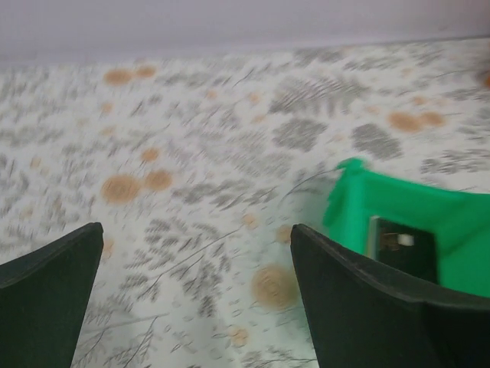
How far is the black credit card displaced sideways from the gripper fingers? Around 0.184 m right.
How far ahead, along the approach direction, is the black credit card from the gripper fingers? Still 0.069 m.
